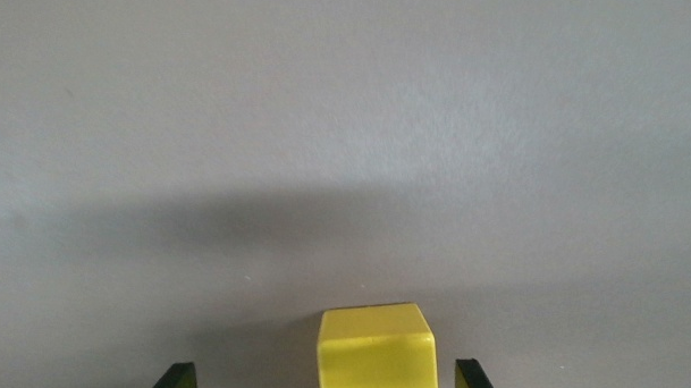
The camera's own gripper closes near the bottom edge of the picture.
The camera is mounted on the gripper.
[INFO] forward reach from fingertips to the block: 1.8 centimeters
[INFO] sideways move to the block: 2.0 centimeters right
